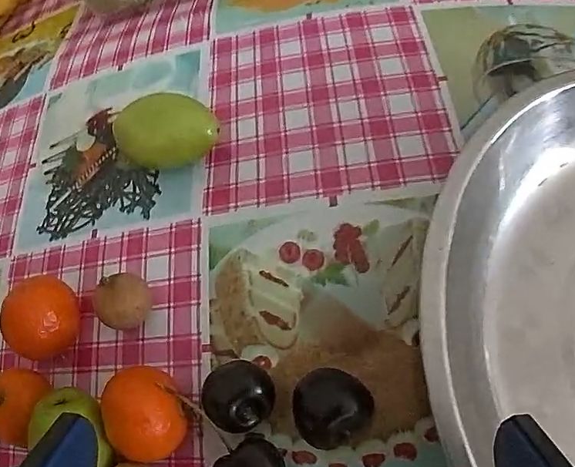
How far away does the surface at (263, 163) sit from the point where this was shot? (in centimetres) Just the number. 23.0
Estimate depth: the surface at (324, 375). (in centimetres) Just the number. 16.3
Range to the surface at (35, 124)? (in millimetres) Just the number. 288
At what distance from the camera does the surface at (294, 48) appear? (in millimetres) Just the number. 259
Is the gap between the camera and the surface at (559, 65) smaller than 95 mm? No
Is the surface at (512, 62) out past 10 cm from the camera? Yes
